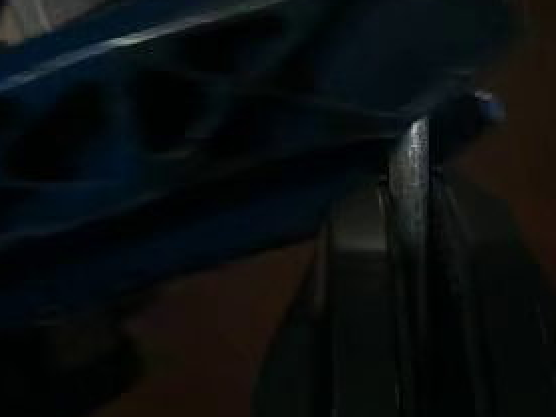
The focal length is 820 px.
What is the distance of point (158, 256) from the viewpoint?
0.103 m

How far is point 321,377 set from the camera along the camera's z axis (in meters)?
0.076

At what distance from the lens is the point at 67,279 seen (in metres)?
0.103

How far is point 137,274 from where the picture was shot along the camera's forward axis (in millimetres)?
104

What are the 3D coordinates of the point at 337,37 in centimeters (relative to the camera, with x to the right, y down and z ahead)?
(0.7, -2.1, 9.8)

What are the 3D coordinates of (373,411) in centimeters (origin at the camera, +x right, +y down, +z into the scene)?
(0.8, 1.7, 7.1)

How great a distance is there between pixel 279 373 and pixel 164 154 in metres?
0.031

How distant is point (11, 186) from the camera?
97 millimetres

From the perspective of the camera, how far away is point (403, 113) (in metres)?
0.094

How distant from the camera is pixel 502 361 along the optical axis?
75 mm

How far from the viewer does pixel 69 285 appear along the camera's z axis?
10.4 cm

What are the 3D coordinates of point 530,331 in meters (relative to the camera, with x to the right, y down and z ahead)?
(0.024, 0.011, 0.078)

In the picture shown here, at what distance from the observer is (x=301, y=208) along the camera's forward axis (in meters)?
0.106

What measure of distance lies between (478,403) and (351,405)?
0.036 feet
